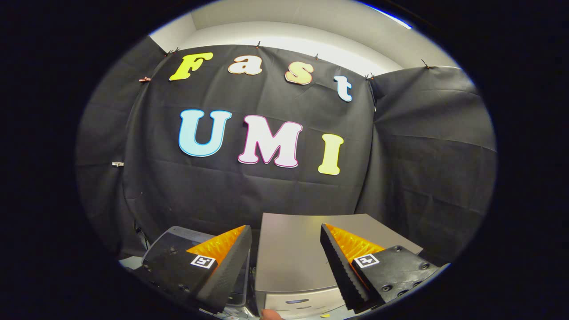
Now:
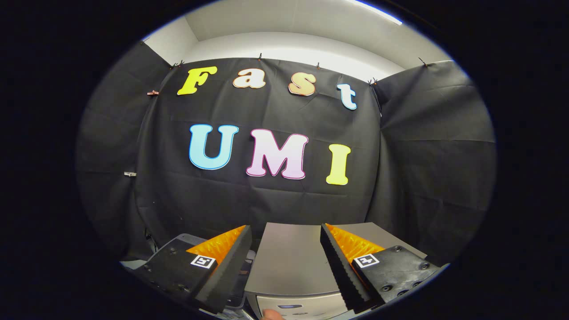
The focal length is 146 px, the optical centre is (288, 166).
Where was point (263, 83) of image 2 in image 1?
[259, 70]
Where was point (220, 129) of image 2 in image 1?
[212, 114]
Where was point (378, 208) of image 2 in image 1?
[368, 199]
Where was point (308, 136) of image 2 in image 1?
[302, 124]
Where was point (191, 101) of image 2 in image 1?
[184, 86]
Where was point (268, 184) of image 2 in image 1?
[260, 172]
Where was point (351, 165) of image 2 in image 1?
[344, 155]
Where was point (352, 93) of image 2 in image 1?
[348, 85]
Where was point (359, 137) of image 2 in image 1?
[352, 128]
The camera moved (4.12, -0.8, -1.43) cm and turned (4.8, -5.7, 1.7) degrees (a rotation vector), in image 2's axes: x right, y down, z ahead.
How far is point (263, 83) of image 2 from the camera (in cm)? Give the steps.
Match in image 1: (259, 70)
Lens distortion: too large to triangulate
Depth by eye ≈ 85.3 cm
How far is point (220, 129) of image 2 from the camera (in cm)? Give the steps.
Match in image 1: (212, 114)
Lens distortion: too large to triangulate
Depth by eye ≈ 80.2 cm
